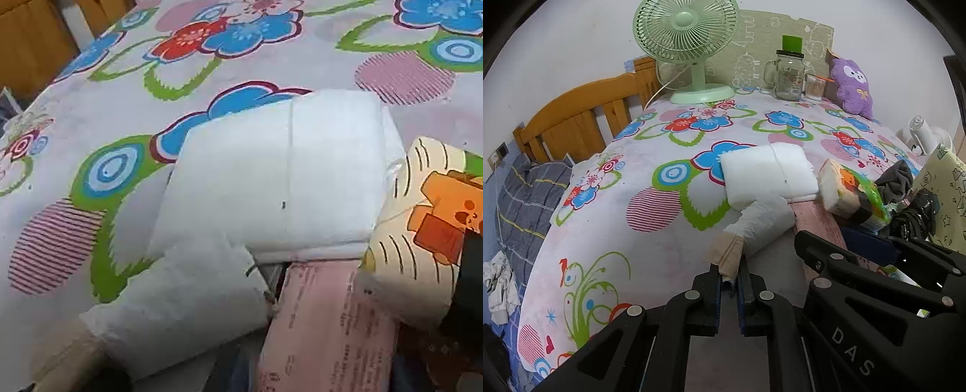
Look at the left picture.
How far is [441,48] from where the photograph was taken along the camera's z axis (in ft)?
0.77

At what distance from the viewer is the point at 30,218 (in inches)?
9.07

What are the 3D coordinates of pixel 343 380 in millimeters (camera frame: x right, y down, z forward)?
(26, 49, 109)

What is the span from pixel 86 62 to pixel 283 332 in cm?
33.1

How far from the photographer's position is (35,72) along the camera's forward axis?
814mm

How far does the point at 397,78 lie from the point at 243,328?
0.522 feet

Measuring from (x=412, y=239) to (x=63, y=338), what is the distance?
0.349 feet

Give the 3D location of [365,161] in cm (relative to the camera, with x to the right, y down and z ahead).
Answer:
(4.2, -1.2, 15.0)

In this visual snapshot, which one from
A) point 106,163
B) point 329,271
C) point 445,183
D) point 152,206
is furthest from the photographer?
point 106,163

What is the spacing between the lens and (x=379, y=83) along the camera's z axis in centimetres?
22.1

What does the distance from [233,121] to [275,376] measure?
4.18 inches

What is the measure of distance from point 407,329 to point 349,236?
35 mm

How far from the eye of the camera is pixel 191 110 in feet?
0.83

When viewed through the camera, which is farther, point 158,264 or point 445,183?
point 158,264

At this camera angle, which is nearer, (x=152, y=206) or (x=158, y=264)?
(x=158, y=264)

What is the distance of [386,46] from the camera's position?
24.8cm

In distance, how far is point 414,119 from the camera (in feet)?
0.64

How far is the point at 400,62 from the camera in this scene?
23.3 centimetres

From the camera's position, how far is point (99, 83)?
325 millimetres

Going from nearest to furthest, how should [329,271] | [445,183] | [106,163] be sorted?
[445,183] < [329,271] < [106,163]

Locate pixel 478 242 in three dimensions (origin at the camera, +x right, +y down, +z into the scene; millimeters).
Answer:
(59, 11, 101)

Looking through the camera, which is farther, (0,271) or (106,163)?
(106,163)
